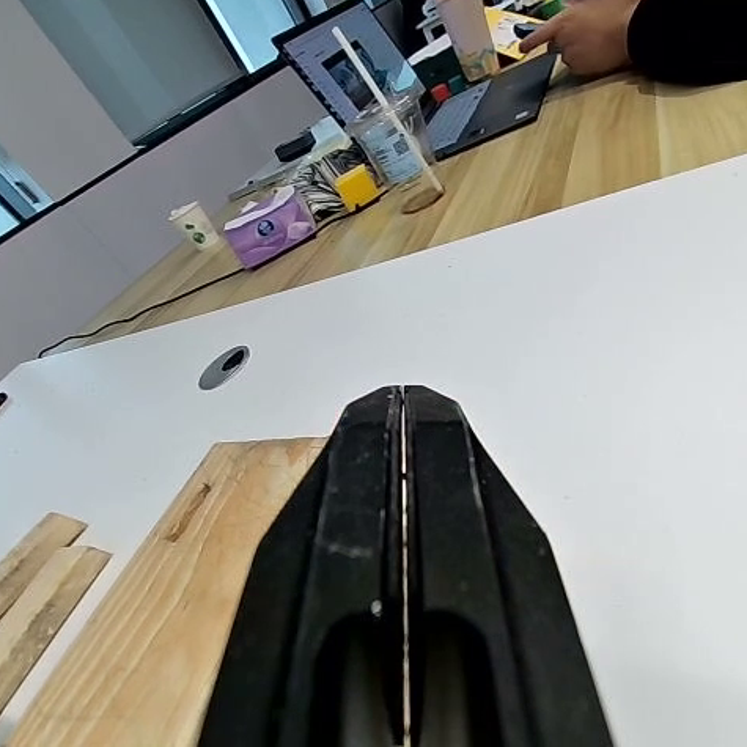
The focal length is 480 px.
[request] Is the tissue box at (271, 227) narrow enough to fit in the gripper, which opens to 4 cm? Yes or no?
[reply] No.
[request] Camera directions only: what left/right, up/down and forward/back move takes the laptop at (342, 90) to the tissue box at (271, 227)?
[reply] 9.8 cm left, 24.5 cm down and 6.8 cm back.
